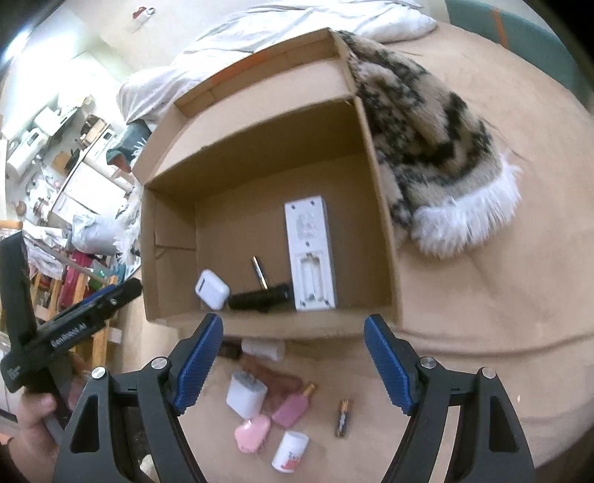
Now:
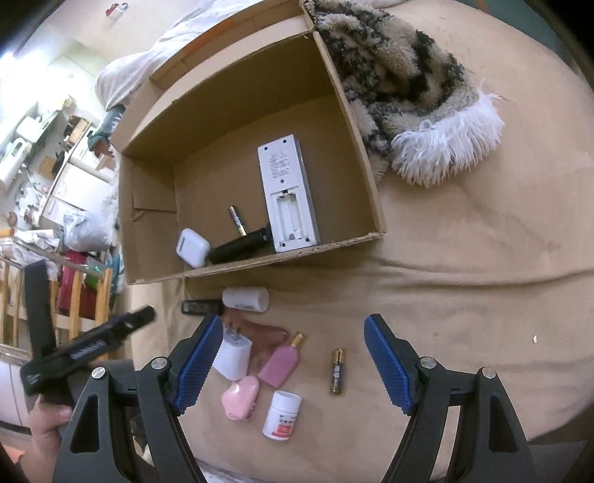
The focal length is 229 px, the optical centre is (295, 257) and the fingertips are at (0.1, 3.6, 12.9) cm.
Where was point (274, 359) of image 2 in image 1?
[287, 403]
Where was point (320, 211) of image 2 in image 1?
[341, 276]
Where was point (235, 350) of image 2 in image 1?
[252, 395]
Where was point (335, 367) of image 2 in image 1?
[342, 415]
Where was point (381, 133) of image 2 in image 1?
[405, 202]
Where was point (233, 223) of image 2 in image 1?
[255, 273]
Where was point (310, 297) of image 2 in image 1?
[324, 353]
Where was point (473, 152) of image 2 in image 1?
[488, 229]
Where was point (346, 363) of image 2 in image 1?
[351, 412]
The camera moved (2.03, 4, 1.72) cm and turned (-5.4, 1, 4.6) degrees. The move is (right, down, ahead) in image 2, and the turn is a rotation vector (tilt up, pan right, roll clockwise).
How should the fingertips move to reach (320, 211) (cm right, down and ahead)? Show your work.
Match in image 1: (341, 276)
Lens distortion: small
With the camera's turn undone = (341, 276) rotated by (5.4, -1, -4.6) degrees = (337, 251)
Shift in y = 251 - 211 = 40 px
Pixels from centre = 251 - 257 = -6 px
Depth = (focal length * move down - pixels from centre * move ahead) / shift = (229 * 4 - (-6) * 1.72) / 40 = (916 - (-10.32)) / 40 = 926.32 / 40 = 23.2 cm
Right of the camera = (x - centre x) * depth / focal length = (320 - 295) * 23.2 / 229 = 2.5 cm
Down from the camera = (y - centre y) * depth / focal length = (211 - 257) * 23.2 / 229 = -4.7 cm
Offset = (right, down, depth) - fingertips = (2.5, -4.7, 23.2) - (0.1, 3.6, 12.9) = (2.4, -8.3, 10.3) cm
Between the fingers? no
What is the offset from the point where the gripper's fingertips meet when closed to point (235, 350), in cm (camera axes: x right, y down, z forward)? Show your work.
Match in image 1: (252, 395)
Lens distortion: large, but it has little effect on this depth
With the camera's turn undone = (252, 395) rotated by (5.4, -1, -4.6) degrees = (260, 370)
Shift in x = 260 - 235 = 25 px
Pixels from centre = 260 - 295 = -35 px
Depth = (focal length * move right - pixels from centre * move ahead) / shift = (229 * 2.03 - (-35) * 1.72) / 25 = (464.87 - (-60.2)) / 25 = 525.07 / 25 = 21.0 cm
Right of the camera ≈ -6.0 cm
Down from the camera ≈ 9.3 cm
Offset = (right, down, depth) - fingertips = (-6.0, 9.3, 21.0) - (0.1, 3.6, 12.9) = (-6.1, 5.7, 8.1) cm
Between the fingers? no
